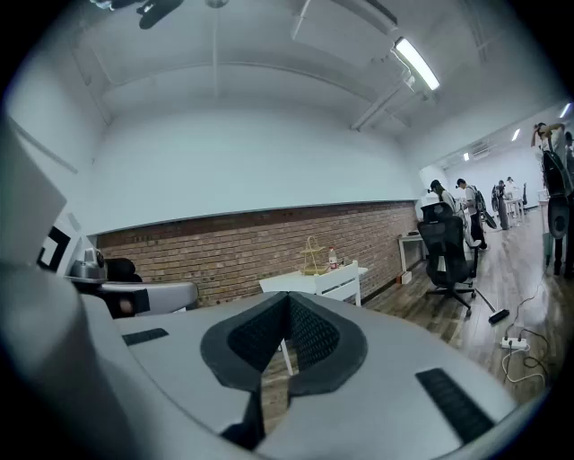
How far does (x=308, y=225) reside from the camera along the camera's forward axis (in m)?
1.534

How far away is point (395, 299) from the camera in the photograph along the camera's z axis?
1.456 metres

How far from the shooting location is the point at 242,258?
1268 millimetres

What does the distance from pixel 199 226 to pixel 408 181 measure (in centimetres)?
370.4

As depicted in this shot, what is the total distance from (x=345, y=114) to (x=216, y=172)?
7.928ft

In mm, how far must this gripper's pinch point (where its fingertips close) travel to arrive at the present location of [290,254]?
1332

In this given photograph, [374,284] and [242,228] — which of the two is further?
[374,284]

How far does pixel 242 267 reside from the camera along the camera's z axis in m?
1.254

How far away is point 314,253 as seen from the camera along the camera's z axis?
117.6 centimetres

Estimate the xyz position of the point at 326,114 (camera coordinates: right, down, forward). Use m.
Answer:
(0.630, -1.815, 1.778)

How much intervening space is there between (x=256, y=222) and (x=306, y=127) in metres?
1.448

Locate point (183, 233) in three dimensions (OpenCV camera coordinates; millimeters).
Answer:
(-1011, 57, 1129)

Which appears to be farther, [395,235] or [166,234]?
[395,235]

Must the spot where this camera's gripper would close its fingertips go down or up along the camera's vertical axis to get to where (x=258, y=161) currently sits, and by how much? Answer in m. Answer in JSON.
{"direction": "up", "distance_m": 0.745}

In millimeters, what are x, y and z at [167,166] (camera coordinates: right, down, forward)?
(-1206, -606, 1029)

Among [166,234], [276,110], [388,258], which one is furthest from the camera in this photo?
[388,258]

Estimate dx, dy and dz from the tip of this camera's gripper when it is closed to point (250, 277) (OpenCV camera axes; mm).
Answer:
(-356, 435, 1155)

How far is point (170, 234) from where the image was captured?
42.71 inches

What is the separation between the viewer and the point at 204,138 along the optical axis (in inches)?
46.17

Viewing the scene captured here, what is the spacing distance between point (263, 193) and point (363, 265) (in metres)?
1.595

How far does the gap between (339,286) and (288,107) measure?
2254 millimetres

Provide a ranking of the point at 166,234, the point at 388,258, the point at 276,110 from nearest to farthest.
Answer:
the point at 166,234 → the point at 276,110 → the point at 388,258

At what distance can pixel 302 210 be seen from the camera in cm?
153.8

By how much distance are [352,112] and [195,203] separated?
2822mm

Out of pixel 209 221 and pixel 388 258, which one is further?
pixel 388 258

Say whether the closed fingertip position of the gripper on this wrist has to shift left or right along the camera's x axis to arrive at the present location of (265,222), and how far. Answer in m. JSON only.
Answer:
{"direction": "left", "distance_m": 0.220}

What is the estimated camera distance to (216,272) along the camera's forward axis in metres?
1.172
